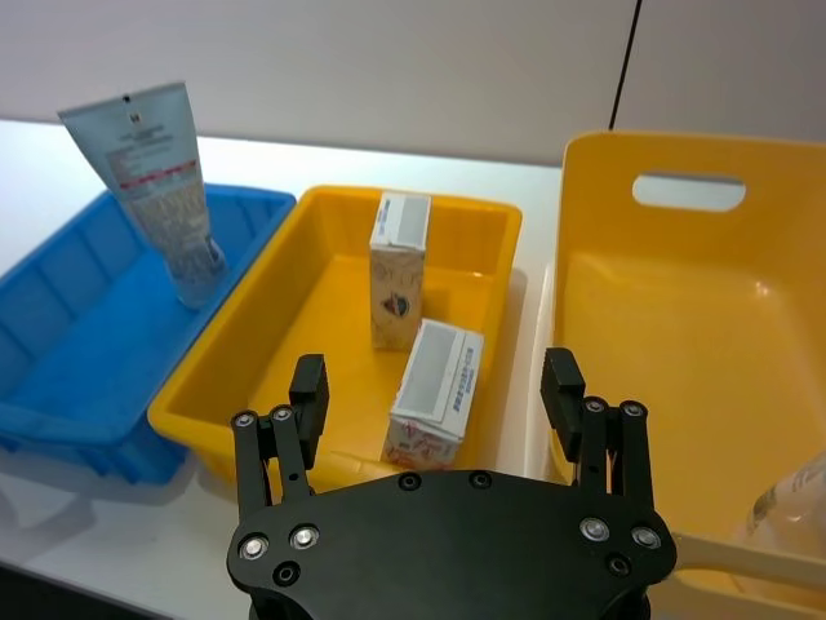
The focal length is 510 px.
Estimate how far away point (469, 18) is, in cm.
45.9
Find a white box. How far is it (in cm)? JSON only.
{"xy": [431, 407], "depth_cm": 22.0}
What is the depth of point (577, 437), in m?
0.15
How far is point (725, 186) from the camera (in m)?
0.50
